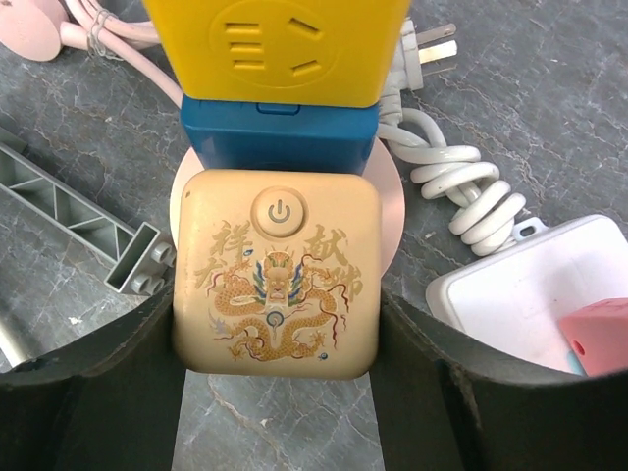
Prompt: depth of the point at (293, 111)
Measure in m. Leave out the unit.
Response: 0.105

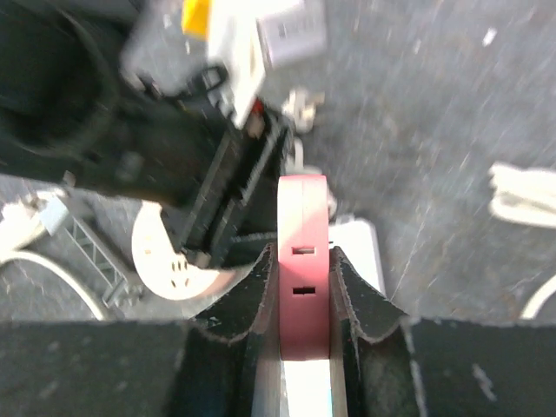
Prompt: depth of the point at (82, 360)
Measure in m. Leave out the unit.
Response: 0.034

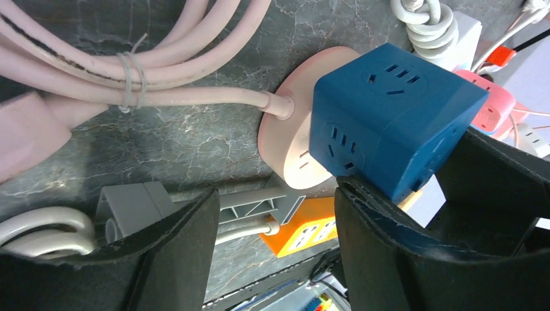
Prompt: depth of the point at (334, 162)
Measure in m. Leave out the unit.
Response: 0.158

